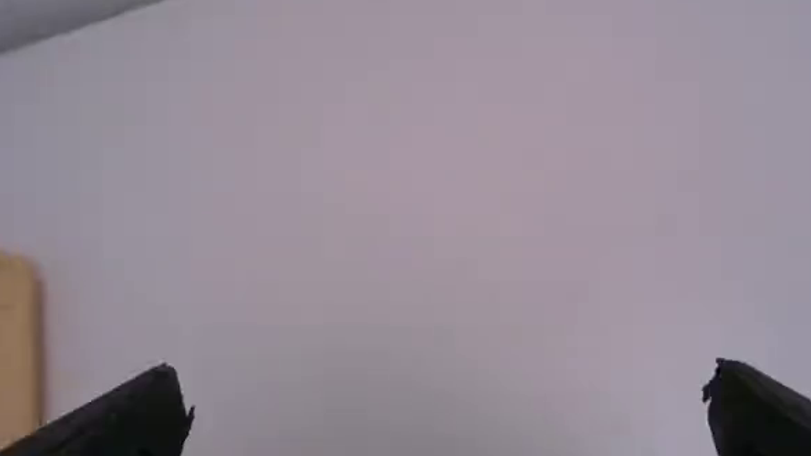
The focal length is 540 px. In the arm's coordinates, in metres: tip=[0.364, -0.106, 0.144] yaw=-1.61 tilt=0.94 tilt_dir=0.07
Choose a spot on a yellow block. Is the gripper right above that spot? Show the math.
Yellow block: at (14, 289)
Where the gripper would land: (503, 443)
Offset right in the image ≈ -0.277 m
Offset up in the image ≈ 0.083 m
Image right, in the arm's axes = (cos(yaw), sin(yaw)) = (cos(-1.61), sin(-1.61)) = (-0.039, -0.999)
Image up, in the arm's axes = (-sin(yaw), cos(yaw)) = (0.999, -0.039)
Move = offset right * image right + offset up * image up = -0.277 * (-0.039, -0.999) + 0.083 * (0.999, -0.039) = (0.094, 0.273) m
Goal = tip + move = (0.364, -0.106) + (0.094, 0.273) = (0.458, 0.167) m
Distance to move = sqrt(0.094^2 + 0.273^2) = 0.289 m
Lined up (within 0.02 m)? 0.289 >= 0.02, so no
